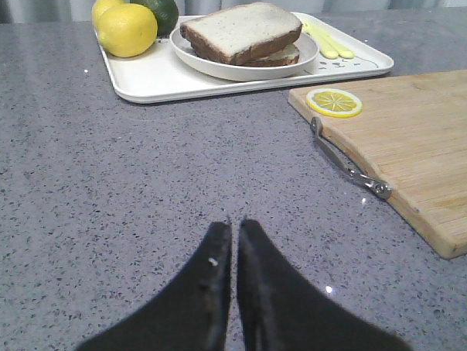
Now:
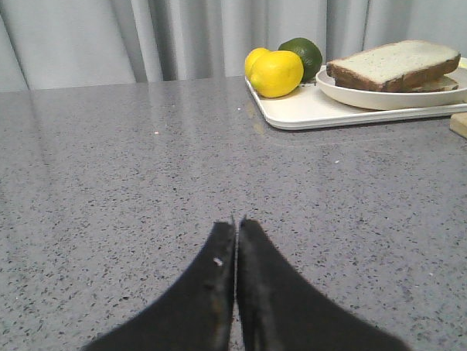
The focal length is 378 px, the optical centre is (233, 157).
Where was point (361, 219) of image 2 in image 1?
[200, 214]
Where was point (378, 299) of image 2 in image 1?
hidden
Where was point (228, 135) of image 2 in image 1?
[71, 110]
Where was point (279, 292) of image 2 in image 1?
on the gripper
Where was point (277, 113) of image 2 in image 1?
[128, 82]
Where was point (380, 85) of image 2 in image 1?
[229, 58]
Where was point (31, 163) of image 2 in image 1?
out of view
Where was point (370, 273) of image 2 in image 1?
hidden
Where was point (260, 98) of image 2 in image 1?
[111, 60]
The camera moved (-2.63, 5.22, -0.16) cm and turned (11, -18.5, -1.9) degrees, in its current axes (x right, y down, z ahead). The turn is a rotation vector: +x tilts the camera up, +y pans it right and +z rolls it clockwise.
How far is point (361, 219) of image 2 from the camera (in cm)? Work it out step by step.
In image 1: (200, 214)
Lens distortion: small
Corrected for the turn = (200, 214) rotated by (-11, 18.5, 1.9) degrees = (322, 295)
Disparity in y = 295 - 219 = 76 px
Pixels from centre = 295 - 157 = 138 px
Depth = (focal length · move down - pixels from centre · move ahead) / disparity = (378 · 5.22 - 138 · (-0.16)) / 76 = (1973.16 - (-22.08)) / 76 = 1995.24 / 76 = 26.3 cm
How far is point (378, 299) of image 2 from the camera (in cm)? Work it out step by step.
In image 1: hidden, so can't triangulate
Depth ≈ 19.8 cm
